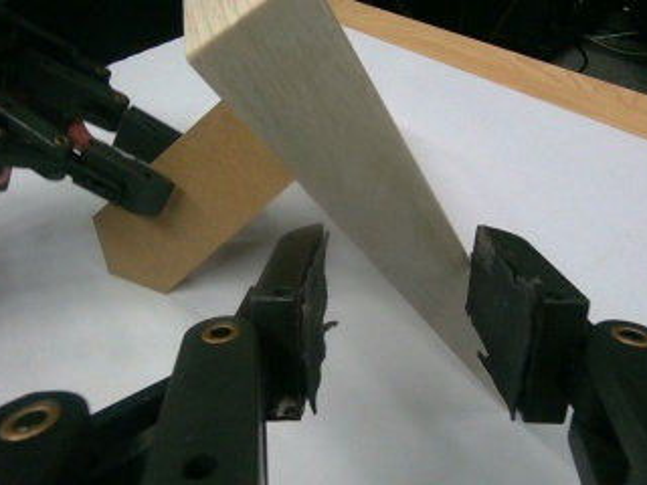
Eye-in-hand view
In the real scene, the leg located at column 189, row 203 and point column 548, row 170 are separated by 24cm, point to point.
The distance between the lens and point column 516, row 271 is 8cm.
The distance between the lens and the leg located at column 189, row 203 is 22cm.
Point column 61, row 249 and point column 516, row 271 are 32cm apart.
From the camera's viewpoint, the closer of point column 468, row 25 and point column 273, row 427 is point column 273, row 427.
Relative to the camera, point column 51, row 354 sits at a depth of 25cm.
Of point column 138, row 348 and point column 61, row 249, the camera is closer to point column 138, row 348.
